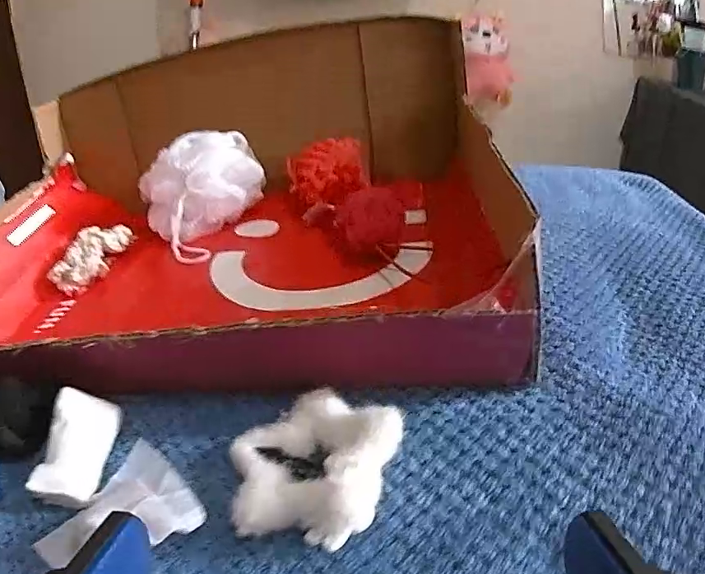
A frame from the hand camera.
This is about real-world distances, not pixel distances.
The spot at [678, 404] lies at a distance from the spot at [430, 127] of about 288mm.
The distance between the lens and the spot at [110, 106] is 396mm.
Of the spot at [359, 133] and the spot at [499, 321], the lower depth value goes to the spot at [499, 321].
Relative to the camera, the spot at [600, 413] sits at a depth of 171mm.
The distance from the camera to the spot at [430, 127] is 388mm.
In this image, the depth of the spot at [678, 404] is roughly 167mm.
